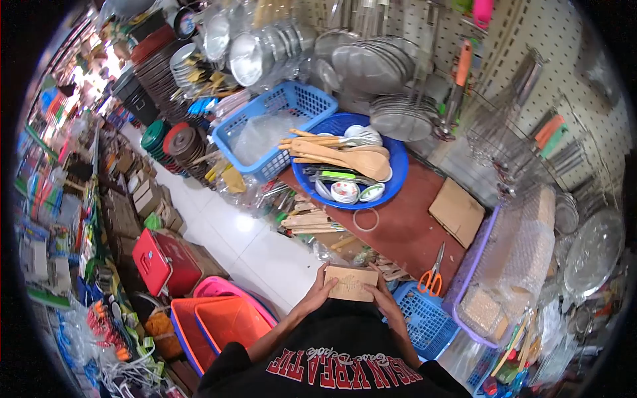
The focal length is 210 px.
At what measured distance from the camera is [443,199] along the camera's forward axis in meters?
0.606

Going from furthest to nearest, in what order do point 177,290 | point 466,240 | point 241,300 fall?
1. point 241,300
2. point 177,290
3. point 466,240

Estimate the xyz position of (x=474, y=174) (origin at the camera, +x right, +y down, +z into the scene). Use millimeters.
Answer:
(553, -96, 616)

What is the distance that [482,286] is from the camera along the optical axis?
0.381 metres

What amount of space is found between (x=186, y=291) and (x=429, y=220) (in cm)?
137.6

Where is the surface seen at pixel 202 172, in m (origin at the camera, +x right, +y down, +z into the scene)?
(-0.885, -0.197, 1.254)

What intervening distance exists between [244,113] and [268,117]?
0.103 metres

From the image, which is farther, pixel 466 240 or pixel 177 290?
pixel 177 290

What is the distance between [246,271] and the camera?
143.9 centimetres

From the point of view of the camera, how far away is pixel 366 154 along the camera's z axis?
63.3 cm

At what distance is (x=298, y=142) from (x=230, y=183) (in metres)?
0.666

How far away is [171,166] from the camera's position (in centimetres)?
142.1

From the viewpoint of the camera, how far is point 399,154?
604 mm

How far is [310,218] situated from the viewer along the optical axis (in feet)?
3.304

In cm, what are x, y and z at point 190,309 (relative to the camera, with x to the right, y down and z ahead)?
(-70.6, 56.3, 76.8)

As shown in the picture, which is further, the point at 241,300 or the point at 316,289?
the point at 241,300

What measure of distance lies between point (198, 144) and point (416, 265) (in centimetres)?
133.3

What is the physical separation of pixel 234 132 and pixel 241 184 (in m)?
0.368

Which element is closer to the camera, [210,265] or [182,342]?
[182,342]

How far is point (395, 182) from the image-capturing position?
1.943 ft

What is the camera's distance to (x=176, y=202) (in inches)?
66.24

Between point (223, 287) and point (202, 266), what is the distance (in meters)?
0.200

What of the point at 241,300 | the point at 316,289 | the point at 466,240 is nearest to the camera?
the point at 316,289
